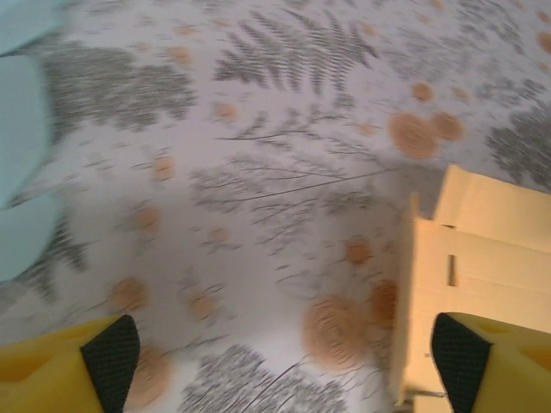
depth reading for pixel [296, 385]: 178 mm.
which nearer pixel [95, 381] vs pixel [414, 43]: Pixel [95, 381].
3D dist pixel [95, 381] to pixel [296, 385]: 127 mm.
range to pixel [206, 379]: 168 mm.
pixel [502, 52] depth value: 365 mm.
pixel [441, 141] observed depth: 282 mm.
pixel [83, 358] depth value: 70 mm.
